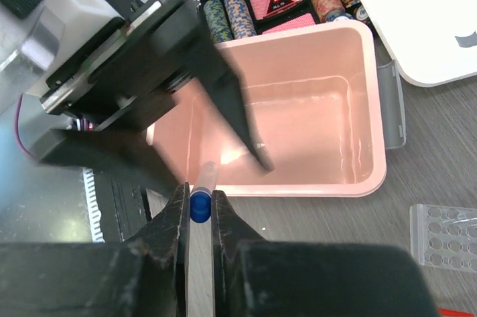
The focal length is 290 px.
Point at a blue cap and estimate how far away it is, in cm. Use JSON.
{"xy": [201, 196], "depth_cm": 12.6}
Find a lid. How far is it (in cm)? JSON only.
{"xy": [434, 33], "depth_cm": 41.6}
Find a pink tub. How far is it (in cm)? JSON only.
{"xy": [305, 66], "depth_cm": 42.6}
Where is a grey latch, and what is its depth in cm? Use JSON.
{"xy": [392, 107], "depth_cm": 32.0}
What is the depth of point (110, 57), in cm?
13.4
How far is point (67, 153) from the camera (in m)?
0.150
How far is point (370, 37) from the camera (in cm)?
33.2
